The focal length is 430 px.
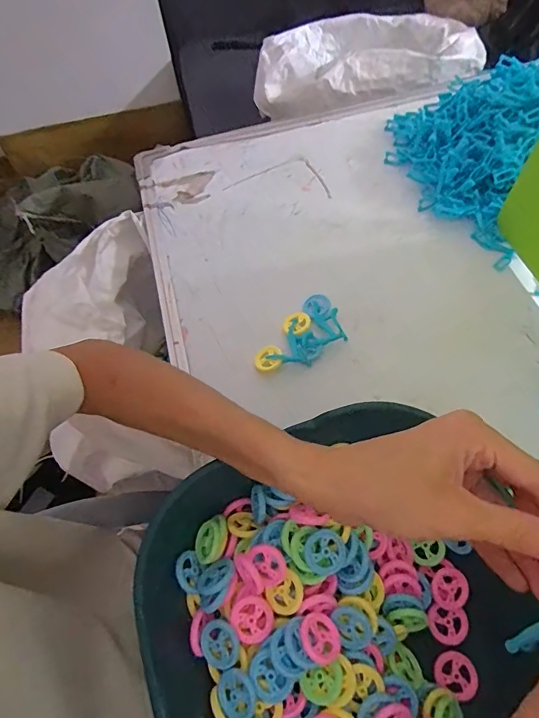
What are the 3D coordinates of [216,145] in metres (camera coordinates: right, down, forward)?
(-0.073, -0.293, 0.591)

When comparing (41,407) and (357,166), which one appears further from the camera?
(357,166)

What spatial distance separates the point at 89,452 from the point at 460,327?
441 millimetres

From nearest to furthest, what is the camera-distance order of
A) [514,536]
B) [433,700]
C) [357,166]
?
[514,536] < [433,700] < [357,166]

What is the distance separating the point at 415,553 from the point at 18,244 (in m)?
1.210

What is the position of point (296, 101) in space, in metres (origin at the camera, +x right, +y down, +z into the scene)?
(0.043, -0.402, 0.674)

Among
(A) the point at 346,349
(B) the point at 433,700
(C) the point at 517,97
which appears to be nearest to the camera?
(B) the point at 433,700

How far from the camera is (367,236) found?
0.512 metres

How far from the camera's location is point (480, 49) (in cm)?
69.7

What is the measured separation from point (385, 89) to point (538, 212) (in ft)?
1.089

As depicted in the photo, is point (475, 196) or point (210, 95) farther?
point (210, 95)

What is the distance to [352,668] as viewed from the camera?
0.949 feet

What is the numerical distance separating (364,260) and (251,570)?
1.138 ft

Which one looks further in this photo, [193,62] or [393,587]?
[193,62]

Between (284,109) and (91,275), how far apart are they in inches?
16.32

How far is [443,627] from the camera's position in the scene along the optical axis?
12.95 inches

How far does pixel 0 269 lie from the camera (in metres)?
1.162

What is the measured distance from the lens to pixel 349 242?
511mm

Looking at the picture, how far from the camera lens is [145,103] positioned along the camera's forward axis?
1.194 meters

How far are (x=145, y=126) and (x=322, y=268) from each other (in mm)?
981

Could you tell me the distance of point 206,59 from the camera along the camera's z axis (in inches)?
41.24

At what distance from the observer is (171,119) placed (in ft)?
3.919

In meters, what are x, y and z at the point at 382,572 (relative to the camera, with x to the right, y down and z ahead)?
(0.085, 0.161, 0.325)
